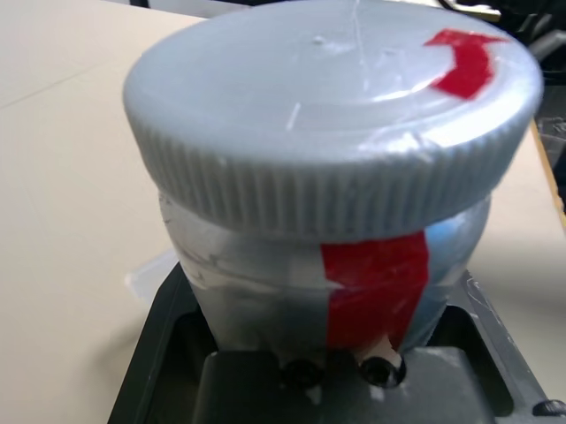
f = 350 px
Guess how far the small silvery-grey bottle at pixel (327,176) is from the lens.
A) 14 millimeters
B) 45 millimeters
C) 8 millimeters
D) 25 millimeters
B
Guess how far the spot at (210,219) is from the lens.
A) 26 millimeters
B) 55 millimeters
B
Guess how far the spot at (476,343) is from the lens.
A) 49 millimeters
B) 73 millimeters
B
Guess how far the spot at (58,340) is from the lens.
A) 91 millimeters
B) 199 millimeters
B
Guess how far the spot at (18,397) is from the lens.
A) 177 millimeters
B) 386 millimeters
A
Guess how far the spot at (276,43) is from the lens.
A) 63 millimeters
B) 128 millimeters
A
